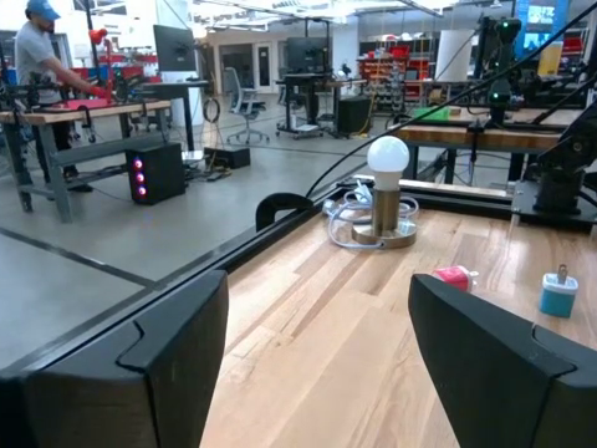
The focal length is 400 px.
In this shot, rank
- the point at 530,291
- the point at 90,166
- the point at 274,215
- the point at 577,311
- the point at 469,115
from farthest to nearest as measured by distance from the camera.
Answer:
the point at 90,166, the point at 469,115, the point at 274,215, the point at 530,291, the point at 577,311

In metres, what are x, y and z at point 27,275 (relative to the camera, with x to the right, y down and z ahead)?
(-1.459, 0.278, 2.096)

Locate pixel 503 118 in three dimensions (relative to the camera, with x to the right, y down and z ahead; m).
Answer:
(0.672, -0.346, 1.349)

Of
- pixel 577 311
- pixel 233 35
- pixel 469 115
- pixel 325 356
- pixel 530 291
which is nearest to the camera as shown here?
pixel 325 356

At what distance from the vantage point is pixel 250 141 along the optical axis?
4.978 meters

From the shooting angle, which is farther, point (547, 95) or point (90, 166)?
point (90, 166)

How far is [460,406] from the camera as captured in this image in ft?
0.274

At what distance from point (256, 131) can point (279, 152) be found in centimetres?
36.8

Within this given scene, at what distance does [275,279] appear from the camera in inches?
20.08

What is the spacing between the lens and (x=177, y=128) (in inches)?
169.40

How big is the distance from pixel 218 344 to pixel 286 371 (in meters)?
0.278

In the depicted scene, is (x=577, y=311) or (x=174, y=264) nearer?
(x=577, y=311)

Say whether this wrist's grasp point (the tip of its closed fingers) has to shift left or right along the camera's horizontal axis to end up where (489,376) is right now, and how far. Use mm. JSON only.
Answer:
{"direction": "right", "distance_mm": 29}

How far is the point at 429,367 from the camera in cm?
9.6

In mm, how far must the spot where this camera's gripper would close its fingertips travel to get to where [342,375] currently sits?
263

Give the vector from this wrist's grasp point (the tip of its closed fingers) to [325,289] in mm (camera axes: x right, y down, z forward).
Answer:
(26, 58, 374)

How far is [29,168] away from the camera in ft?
11.169

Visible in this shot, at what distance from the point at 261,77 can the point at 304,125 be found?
32.03 inches

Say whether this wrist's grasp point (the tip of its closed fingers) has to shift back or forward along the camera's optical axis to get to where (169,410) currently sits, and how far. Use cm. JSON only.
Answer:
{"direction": "back", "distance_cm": 4.5}

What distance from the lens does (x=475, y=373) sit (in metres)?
0.078

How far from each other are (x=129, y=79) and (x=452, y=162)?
2.369 m

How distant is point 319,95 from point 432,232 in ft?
15.033

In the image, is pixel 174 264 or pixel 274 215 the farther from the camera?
pixel 174 264

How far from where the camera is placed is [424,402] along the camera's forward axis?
317 mm

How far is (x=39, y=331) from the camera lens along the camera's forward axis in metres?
1.634

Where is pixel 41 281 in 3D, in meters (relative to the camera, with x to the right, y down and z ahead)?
(-1.342, 0.302, 2.035)

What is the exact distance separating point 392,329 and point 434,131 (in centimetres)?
113.0
